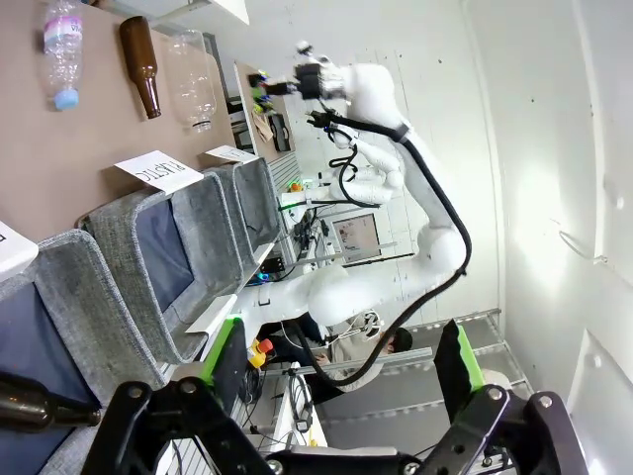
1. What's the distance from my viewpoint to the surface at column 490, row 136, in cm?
Approximately 317.9 cm.
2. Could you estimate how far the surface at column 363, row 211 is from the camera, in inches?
The surface at column 363, row 211 sits about 114.6 in away.
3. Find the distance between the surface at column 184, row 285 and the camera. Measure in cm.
62.3 cm.
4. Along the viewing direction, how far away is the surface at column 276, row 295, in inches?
The camera is 37.9 in from the surface at column 276, row 295.
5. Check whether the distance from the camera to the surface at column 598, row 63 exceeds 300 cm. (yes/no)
no
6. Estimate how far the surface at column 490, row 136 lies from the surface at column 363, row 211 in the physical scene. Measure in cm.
Around 158.7 cm.
